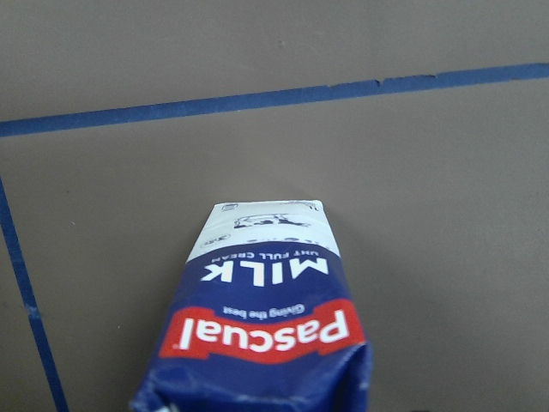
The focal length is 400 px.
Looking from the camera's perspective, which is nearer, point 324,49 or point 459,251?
point 324,49

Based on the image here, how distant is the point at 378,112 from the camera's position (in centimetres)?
26.6

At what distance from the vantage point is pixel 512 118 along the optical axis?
10.54 inches

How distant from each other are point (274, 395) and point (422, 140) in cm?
21.5

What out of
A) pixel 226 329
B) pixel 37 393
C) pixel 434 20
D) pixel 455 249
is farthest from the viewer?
pixel 37 393

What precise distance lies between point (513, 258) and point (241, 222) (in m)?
0.211

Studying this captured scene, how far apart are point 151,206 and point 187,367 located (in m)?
0.188

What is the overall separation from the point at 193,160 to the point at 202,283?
140 mm

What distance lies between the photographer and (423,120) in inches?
10.54

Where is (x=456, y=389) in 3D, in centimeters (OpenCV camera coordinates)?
(14.7, 14.6, 32.2)

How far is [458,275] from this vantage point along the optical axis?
0.297 meters

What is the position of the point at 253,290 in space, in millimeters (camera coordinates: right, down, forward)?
(-8, 31, 148)

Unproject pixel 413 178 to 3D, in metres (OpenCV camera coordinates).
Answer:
(0.097, -0.020, 0.278)

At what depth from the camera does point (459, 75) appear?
261 mm

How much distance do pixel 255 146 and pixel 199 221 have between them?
67 millimetres

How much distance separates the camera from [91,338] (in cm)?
30.9

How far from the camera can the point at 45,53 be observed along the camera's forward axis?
0.256 meters

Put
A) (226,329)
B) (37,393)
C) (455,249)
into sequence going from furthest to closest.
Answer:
(37,393), (455,249), (226,329)

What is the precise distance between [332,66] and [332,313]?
178 mm

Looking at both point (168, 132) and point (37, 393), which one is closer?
point (168, 132)

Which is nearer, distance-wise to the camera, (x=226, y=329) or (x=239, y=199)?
(x=226, y=329)

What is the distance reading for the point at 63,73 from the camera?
25.9cm

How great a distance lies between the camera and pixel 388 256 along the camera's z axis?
0.960 ft
